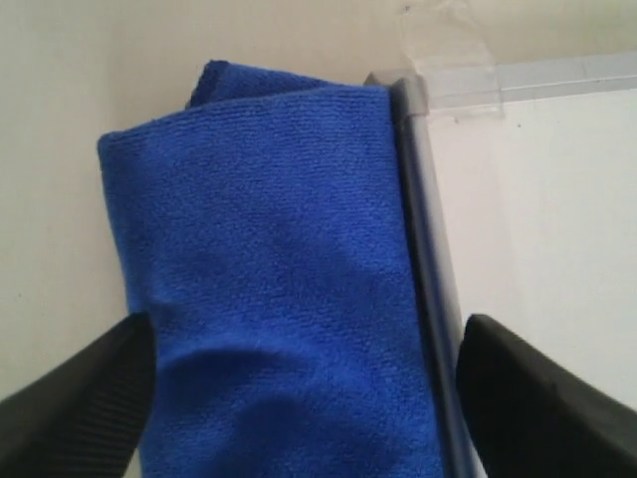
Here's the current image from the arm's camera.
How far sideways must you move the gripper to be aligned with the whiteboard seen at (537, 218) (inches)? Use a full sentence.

Measured left/right from the fingertips, the whiteboard seen at (537, 218) sits 3 inches right.

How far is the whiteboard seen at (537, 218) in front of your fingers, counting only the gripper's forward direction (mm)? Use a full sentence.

The along-axis distance from the fingertips to the whiteboard seen at (537, 218) works out to 50 millimetres.

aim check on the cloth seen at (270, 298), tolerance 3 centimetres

Yes

